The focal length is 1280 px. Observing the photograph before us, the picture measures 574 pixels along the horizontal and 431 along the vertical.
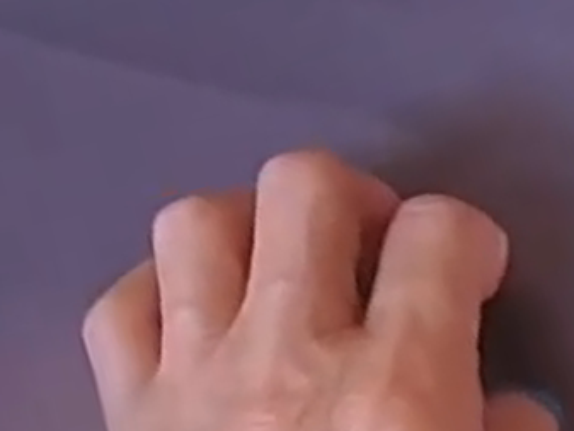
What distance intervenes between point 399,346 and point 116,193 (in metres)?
0.094

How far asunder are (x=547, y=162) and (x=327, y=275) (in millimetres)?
82

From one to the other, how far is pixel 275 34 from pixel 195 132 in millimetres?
31

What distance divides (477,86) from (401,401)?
10.5cm

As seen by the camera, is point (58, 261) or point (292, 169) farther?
point (58, 261)

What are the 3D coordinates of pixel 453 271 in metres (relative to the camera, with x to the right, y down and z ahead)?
(0.031, 0.011, 0.240)

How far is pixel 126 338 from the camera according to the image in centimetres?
25.9

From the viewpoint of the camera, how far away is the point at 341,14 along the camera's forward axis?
30.8cm

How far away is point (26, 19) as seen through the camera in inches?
12.14

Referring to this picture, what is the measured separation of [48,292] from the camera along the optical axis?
28.9 centimetres

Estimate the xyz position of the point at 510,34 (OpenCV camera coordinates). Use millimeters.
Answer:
(54, -44, 307)

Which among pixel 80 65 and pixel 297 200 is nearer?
pixel 297 200

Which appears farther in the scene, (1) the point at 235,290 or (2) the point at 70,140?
(2) the point at 70,140

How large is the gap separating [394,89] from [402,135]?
12 mm

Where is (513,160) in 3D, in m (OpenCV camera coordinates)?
(0.053, -0.013, 0.298)

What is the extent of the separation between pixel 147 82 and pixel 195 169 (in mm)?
26

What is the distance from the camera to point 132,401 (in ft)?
0.842

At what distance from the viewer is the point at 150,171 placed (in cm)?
29.6

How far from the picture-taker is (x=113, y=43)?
0.307 m

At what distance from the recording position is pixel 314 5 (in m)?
0.309

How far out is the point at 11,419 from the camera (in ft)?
0.915
